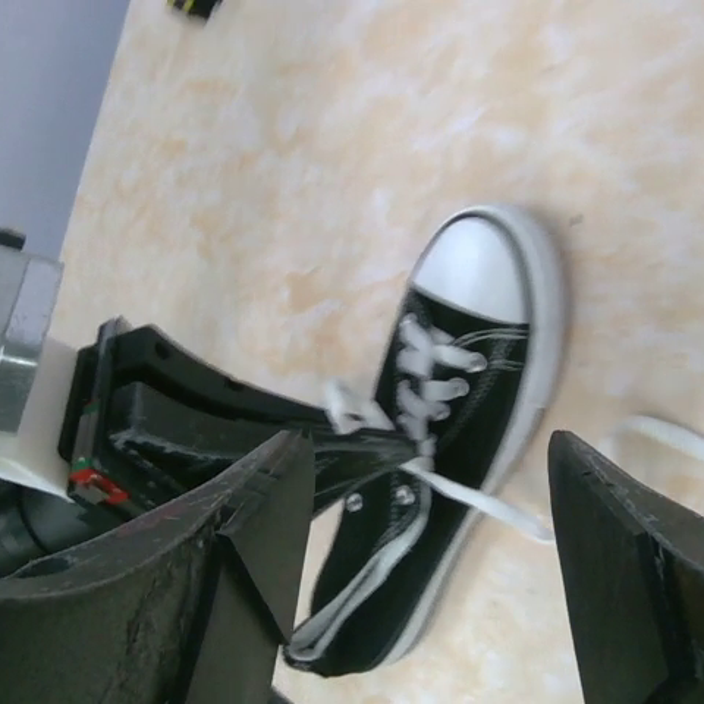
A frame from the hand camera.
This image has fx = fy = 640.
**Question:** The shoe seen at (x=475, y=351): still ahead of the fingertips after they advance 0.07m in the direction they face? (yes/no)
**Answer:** Yes

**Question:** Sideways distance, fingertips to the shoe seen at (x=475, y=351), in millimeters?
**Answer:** Right: 20mm

